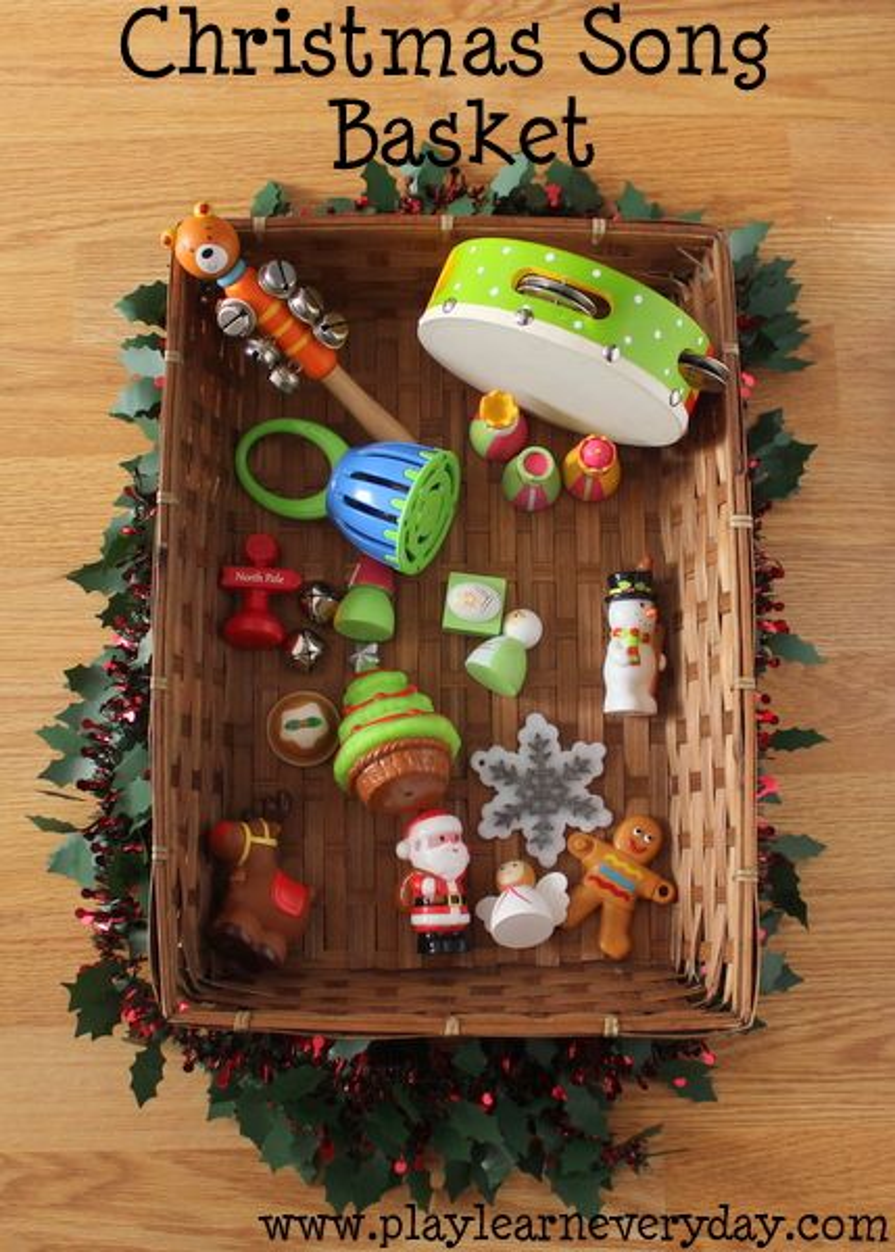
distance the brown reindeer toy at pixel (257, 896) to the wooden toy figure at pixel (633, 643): 214 millimetres
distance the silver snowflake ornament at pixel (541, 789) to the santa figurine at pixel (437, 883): 73 millimetres
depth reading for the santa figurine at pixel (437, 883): 939 millimetres
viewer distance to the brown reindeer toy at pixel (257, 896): 933 millimetres
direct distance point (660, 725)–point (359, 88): 371 millimetres
